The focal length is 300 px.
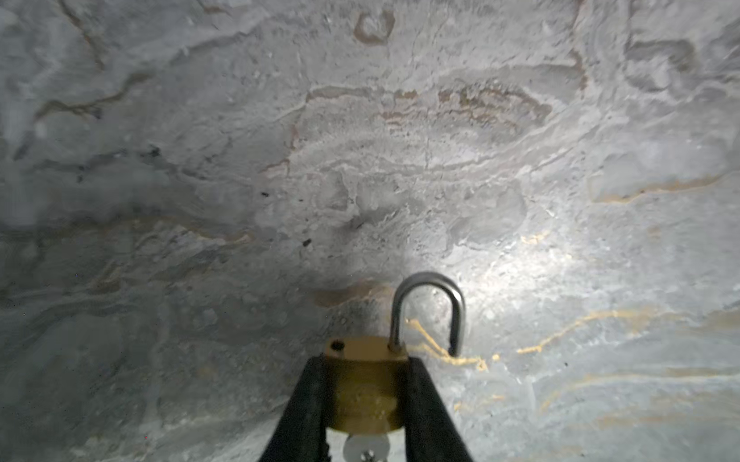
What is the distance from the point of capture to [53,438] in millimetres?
123

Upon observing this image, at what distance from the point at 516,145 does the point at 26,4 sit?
18.0 centimetres

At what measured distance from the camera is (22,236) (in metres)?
0.11

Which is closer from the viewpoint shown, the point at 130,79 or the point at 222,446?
the point at 130,79

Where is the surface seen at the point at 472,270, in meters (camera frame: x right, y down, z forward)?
(0.039, 0.014, 0.117)

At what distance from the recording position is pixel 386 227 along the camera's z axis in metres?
0.11

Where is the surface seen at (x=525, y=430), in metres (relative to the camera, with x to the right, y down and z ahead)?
(0.063, 0.075, 0.128)

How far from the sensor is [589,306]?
0.394 ft

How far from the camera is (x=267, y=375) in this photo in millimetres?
121

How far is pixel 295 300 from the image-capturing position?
117 mm

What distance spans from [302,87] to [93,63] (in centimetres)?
7.4

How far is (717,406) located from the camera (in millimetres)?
128

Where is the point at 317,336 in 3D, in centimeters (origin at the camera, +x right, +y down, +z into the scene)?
(-2.1, 3.8, 11.9)

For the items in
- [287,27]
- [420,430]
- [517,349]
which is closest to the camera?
[420,430]

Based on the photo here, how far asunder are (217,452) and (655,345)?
7.06 inches

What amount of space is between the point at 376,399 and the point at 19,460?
15.2 centimetres

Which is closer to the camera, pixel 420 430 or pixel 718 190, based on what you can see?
pixel 420 430

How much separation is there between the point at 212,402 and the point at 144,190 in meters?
0.08

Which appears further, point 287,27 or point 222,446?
point 222,446

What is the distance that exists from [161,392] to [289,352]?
0.172ft

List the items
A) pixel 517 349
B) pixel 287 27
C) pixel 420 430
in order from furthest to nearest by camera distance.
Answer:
1. pixel 517 349
2. pixel 287 27
3. pixel 420 430

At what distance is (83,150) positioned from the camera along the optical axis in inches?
4.17

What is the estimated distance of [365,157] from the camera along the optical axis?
109 millimetres
